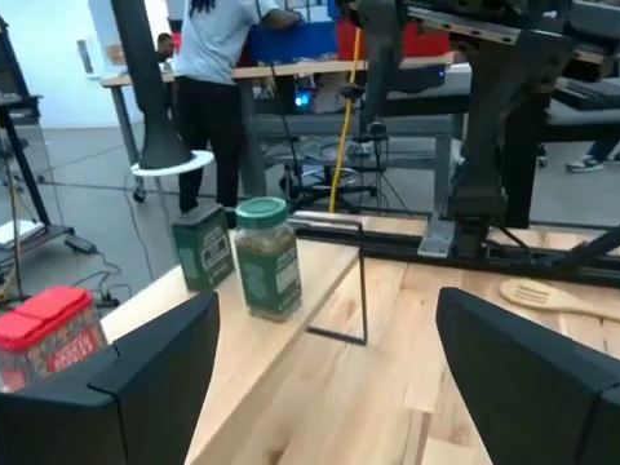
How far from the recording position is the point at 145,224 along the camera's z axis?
9.728 ft

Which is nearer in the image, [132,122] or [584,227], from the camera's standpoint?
[584,227]

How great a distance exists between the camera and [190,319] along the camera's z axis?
8.5 cm

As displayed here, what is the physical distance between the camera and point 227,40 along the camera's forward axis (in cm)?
219.8

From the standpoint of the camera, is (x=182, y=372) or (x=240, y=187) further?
(x=240, y=187)

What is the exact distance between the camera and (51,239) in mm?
2601

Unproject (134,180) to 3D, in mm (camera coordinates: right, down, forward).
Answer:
(-1632, -486, 3835)

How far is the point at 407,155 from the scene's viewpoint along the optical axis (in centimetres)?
226.9

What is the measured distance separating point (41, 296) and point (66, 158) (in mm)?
4985

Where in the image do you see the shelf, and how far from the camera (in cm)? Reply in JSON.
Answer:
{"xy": [268, 348], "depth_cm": 35.6}

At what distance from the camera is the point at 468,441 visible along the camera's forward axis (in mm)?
423

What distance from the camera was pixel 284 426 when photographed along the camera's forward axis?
1.493ft

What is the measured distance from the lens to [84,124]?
5343 mm

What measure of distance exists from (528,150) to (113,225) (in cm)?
278.4

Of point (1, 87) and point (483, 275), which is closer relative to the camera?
point (483, 275)

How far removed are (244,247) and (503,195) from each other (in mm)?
465

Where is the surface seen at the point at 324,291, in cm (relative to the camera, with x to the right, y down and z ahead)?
(1.5, 6.0, 42.8)

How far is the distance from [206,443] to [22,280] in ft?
8.653
